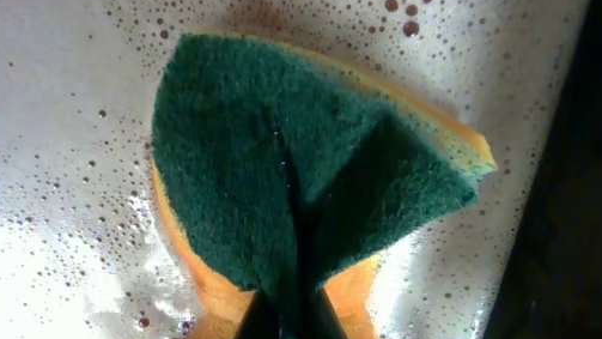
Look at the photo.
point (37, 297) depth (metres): 0.105
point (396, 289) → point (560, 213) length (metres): 0.045
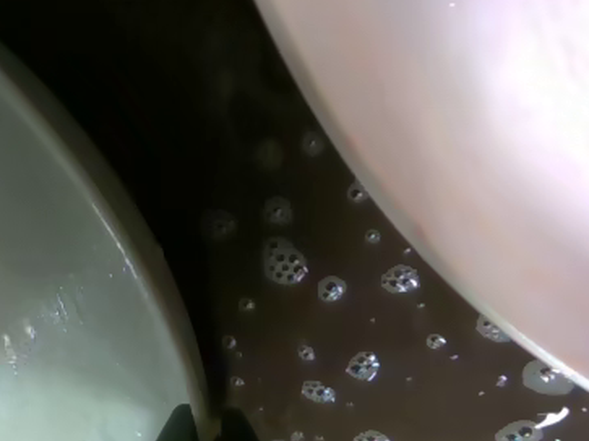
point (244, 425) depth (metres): 0.082
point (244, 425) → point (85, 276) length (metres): 0.038
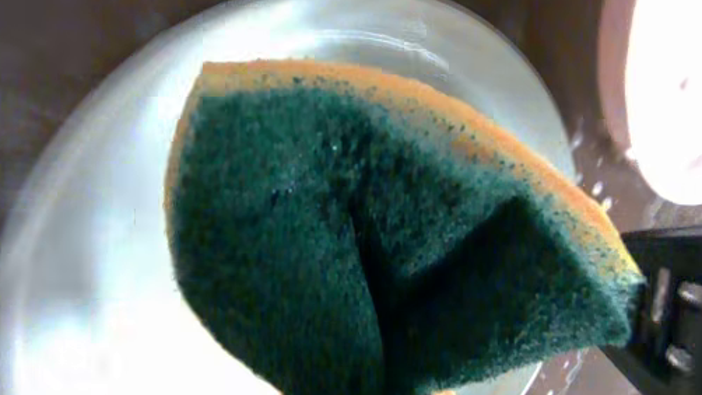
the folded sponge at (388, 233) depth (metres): 0.068
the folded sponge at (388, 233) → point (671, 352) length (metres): 0.122
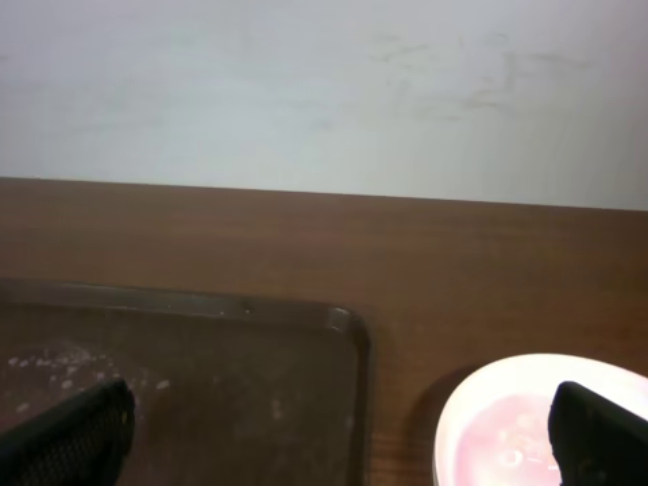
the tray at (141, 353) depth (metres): 0.348
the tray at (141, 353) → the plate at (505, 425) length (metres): 0.271
